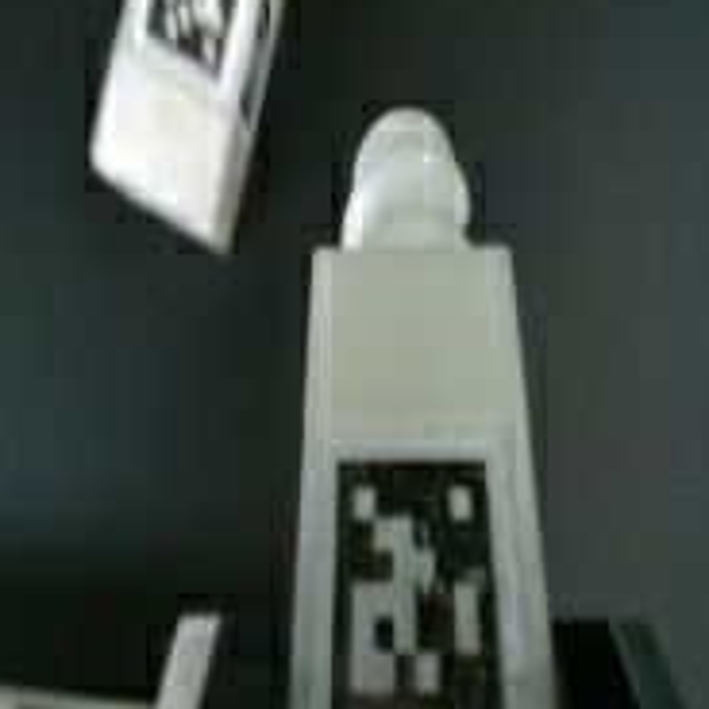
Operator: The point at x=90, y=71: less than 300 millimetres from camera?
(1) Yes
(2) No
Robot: 1
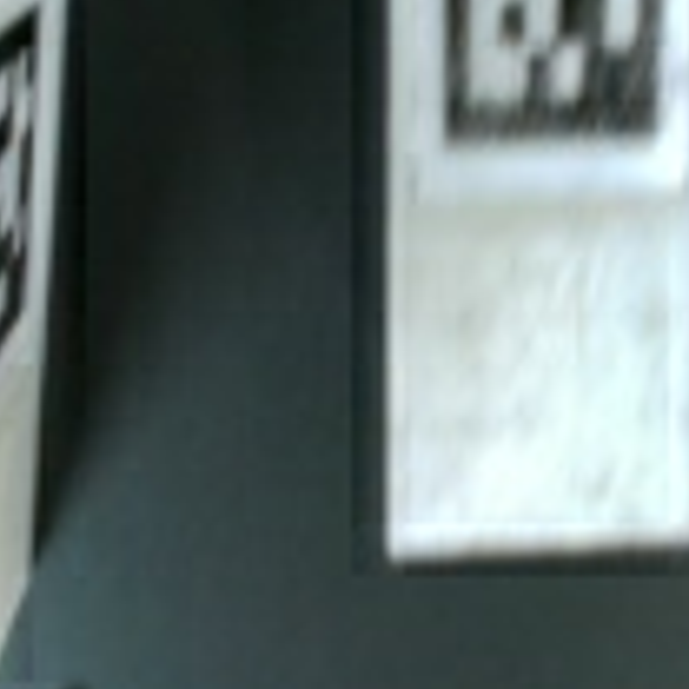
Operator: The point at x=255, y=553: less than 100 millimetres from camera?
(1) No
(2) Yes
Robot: 1
